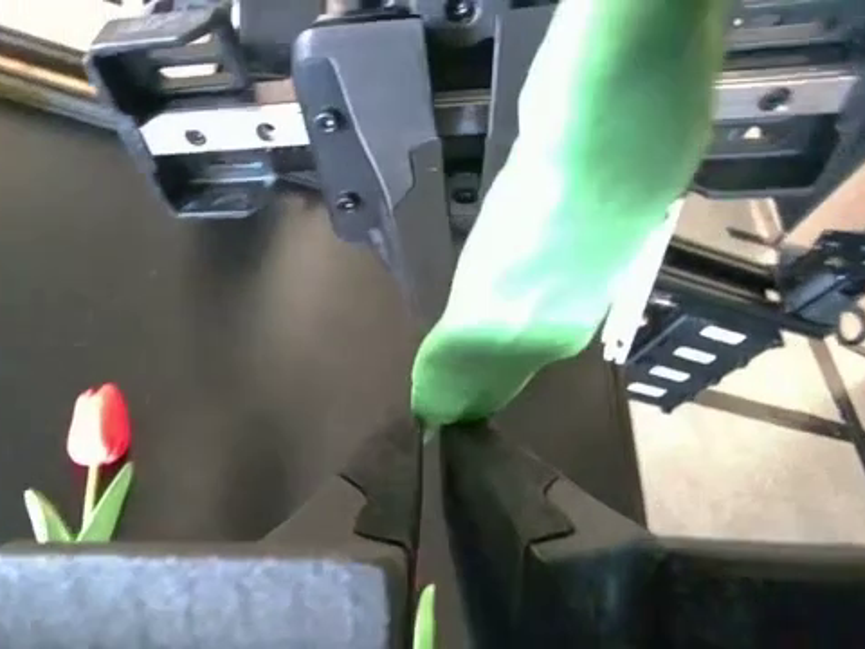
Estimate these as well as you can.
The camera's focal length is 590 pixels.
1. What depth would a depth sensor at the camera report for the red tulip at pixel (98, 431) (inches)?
13.8
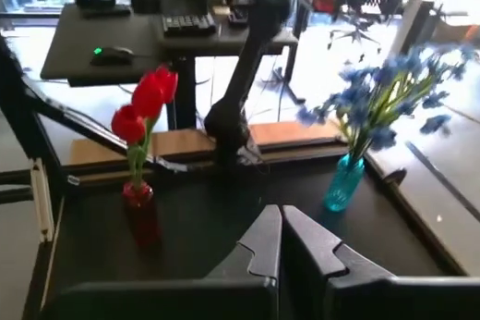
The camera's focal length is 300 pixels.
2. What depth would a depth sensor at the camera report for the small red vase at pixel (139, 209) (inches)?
19.7
